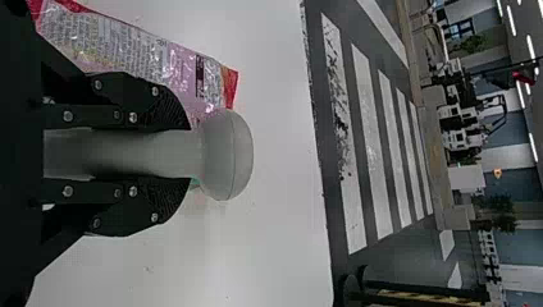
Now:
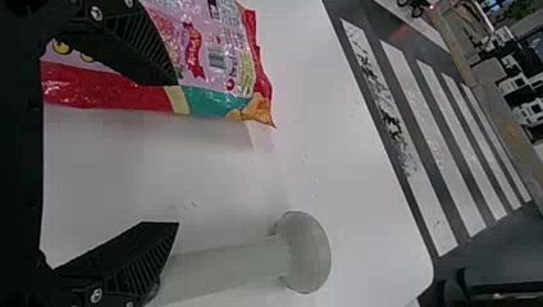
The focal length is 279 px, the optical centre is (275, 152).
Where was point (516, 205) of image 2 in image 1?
[420, 216]
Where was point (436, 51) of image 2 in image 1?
[397, 66]
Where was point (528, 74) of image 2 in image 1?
[462, 106]
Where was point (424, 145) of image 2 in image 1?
[363, 153]
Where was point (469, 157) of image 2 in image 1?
[396, 169]
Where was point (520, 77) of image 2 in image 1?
[456, 107]
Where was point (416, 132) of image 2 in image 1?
[360, 140]
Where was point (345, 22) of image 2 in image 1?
[324, 18]
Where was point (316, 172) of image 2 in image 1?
[259, 224]
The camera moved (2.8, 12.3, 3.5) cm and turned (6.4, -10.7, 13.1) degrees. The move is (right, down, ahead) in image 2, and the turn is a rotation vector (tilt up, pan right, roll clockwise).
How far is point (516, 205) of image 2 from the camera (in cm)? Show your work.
Match in image 1: (420, 216)
Lens distortion: small
With the camera's turn undone = (420, 216) rotated by (-6.4, 10.7, -13.1) degrees = (517, 213)
Shift in y = 213 - 205 = 8 px, too small to triangulate
Estimated depth: about 388.9 cm
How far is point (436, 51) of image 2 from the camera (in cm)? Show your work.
Match in image 1: (397, 66)
Lens distortion: small
With the camera's turn undone = (397, 66) rotated by (-6.4, 10.7, -13.1) degrees = (437, 59)
Shift in y = 59 - 51 = 8 px, too small to triangulate
Estimated depth: about 482.1 cm
